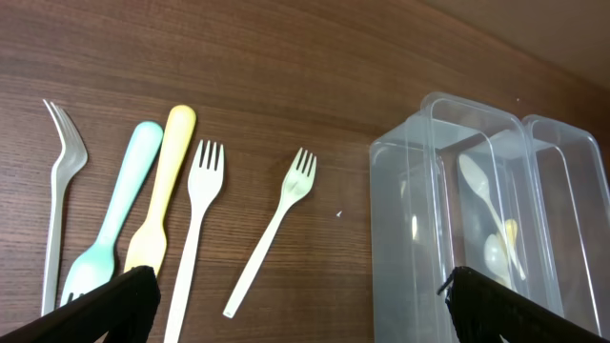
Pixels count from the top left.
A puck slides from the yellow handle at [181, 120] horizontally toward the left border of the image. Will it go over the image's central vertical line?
No
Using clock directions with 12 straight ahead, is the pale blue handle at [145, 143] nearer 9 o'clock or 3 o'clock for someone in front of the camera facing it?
3 o'clock
